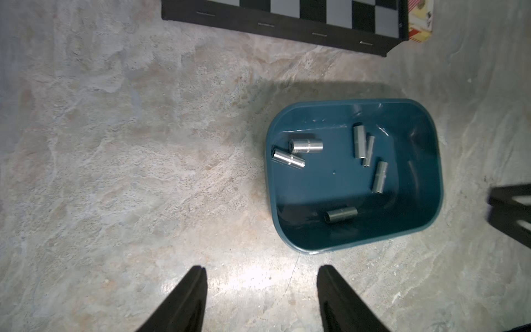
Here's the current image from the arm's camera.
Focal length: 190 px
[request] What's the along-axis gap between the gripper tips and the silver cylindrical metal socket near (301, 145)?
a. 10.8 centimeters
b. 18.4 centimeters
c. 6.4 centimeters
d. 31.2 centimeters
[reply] b
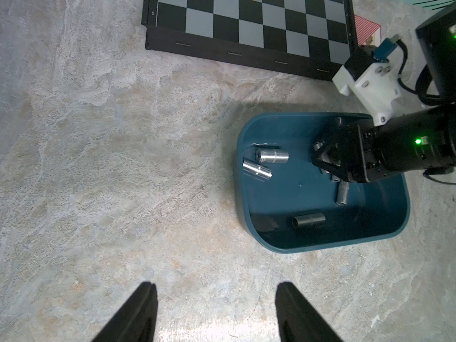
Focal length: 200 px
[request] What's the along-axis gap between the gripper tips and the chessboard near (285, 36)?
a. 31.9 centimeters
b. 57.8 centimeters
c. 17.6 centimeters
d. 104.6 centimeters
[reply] a
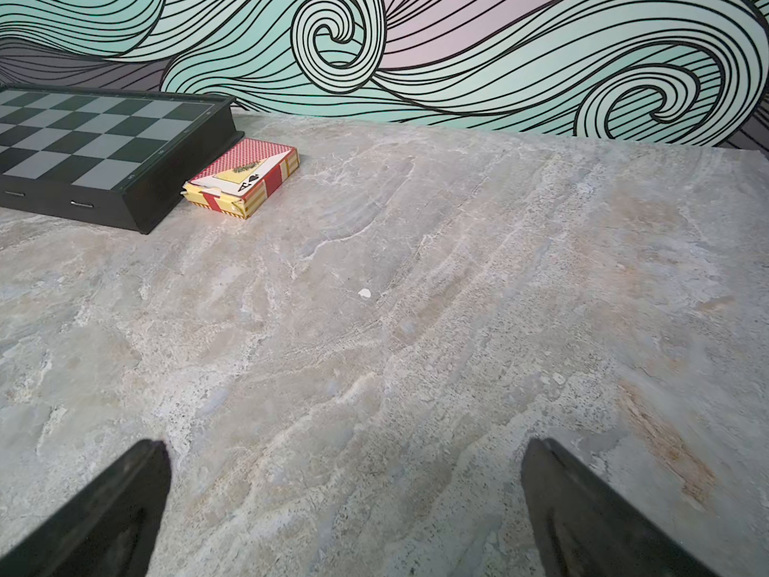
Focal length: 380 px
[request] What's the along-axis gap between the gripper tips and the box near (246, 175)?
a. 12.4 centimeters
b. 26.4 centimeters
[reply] b
